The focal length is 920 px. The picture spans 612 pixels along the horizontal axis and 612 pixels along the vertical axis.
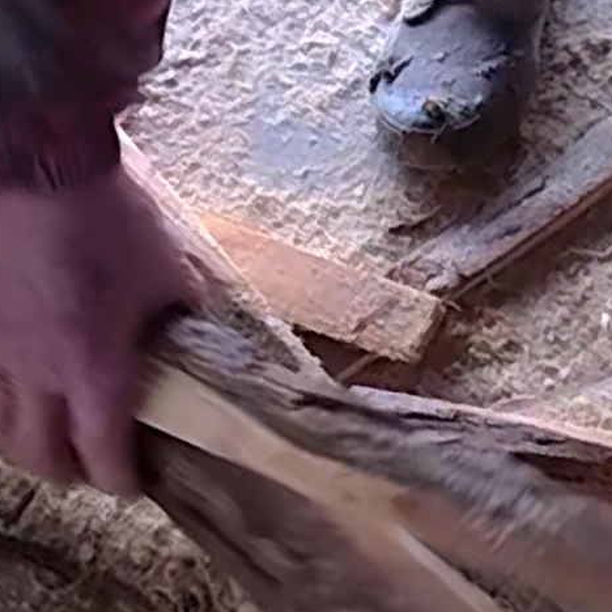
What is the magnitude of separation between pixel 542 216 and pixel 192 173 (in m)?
0.228

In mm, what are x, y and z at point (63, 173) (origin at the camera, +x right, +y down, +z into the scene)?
(-90, -51, 359)

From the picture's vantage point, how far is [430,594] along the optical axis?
14.05 inches

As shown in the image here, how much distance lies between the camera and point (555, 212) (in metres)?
0.503

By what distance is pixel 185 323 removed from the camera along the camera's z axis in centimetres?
41.6

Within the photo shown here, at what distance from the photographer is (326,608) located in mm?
375

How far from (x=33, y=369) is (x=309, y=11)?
363 mm

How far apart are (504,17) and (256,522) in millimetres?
330

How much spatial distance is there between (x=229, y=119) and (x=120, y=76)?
25.4 centimetres

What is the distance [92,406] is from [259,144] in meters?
0.258

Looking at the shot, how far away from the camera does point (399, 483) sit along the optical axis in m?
0.354

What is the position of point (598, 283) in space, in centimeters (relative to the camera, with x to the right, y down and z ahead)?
(16.1, -1.3, 49.3)

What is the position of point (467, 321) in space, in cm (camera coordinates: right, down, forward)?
(8.8, 0.7, 49.8)

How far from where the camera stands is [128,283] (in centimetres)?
39.3

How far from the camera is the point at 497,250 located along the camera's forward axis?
19.71 inches

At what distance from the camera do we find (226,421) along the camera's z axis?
15.23 inches

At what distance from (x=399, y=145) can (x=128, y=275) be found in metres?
0.199

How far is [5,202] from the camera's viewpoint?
37.1cm
